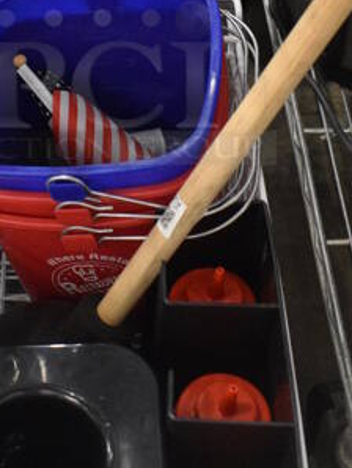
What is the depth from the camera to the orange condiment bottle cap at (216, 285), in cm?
87.9
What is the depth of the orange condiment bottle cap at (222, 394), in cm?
80.2
